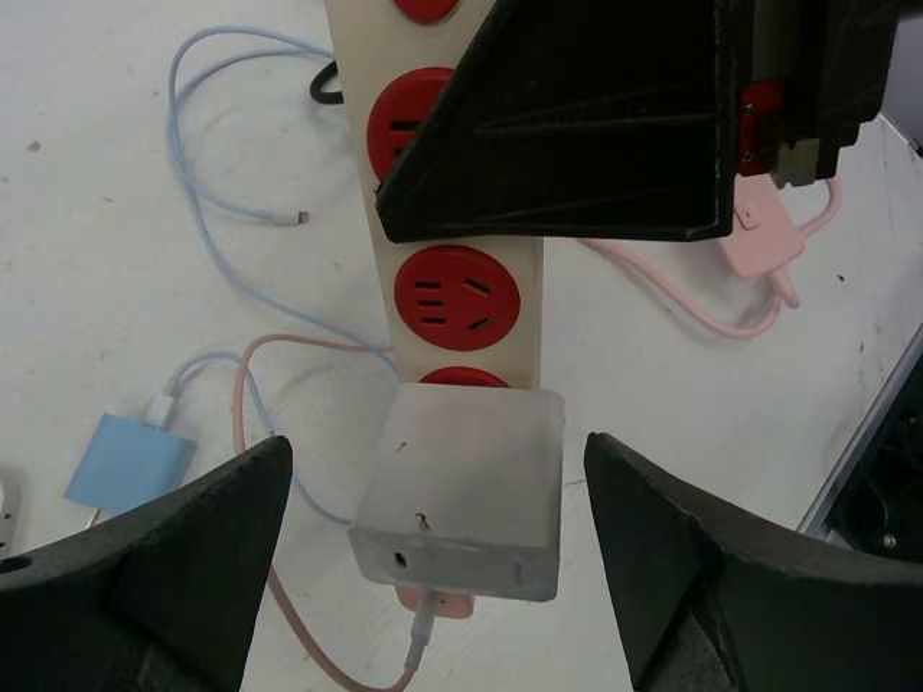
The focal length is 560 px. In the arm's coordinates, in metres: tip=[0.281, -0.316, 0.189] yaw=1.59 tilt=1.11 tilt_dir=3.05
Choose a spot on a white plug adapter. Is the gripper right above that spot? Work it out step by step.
White plug adapter: pixel (459, 511)
Spot straight below the gripper: (429, 448)
Gap right in the picture ≈ 0.007 m
Gap up in the picture ≈ -0.017 m
Picture right, in the arm's axes = (cos(yaw), sin(yaw)) = (cos(1.59), sin(1.59)) = (-0.019, 1.000)
Picture up, in the arm's axes = (-sin(yaw), cos(yaw)) = (-1.000, -0.019)
Move = gap right × picture right + gap up × picture up = 0.007 × (-0.019, 1.000) + (-0.017) × (-1.000, -0.019) = (0.017, 0.007) m
Target = tip + move = (0.281, -0.316) + (0.017, 0.007) = (0.298, -0.309) m
Length of the move = √(0.017² + 0.007²) = 0.018 m
Lined up (within 0.02 m)? 0.018 < 0.02, so yes
